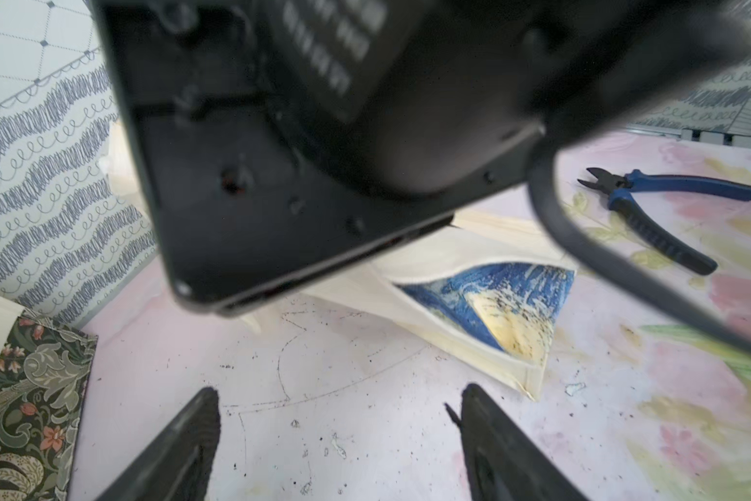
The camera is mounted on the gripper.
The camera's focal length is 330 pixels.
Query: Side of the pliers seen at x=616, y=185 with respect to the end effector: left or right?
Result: right
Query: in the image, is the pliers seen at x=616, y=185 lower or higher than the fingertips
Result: higher
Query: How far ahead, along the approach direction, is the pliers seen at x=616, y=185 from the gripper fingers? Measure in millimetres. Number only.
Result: 298
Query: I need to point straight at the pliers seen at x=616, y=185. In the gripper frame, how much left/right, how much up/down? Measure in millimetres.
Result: right: 327; down: 54
